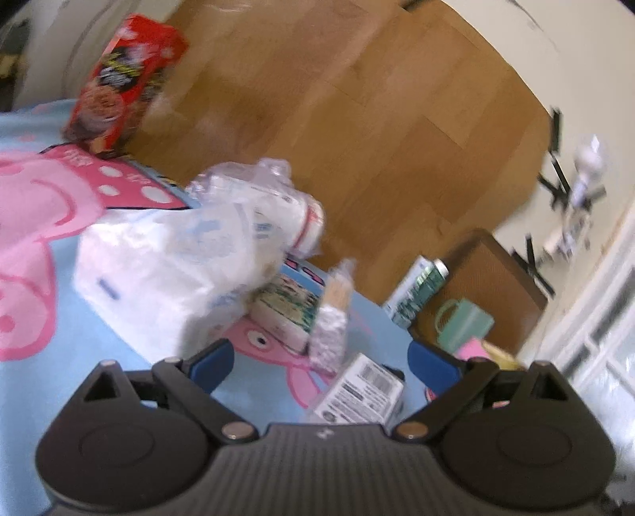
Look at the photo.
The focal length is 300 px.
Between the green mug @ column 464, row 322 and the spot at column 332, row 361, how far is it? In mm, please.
They're about 381 millimeters apart.
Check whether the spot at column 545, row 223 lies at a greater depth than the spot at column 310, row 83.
Yep
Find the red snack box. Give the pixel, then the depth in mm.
column 122, row 83, 237 millimeters
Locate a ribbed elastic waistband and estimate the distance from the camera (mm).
I'd need a view that shows the ribbed elastic waistband, and this one doesn't.
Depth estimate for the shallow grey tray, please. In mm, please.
The camera can't see the shallow grey tray from here.
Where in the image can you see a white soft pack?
column 158, row 270
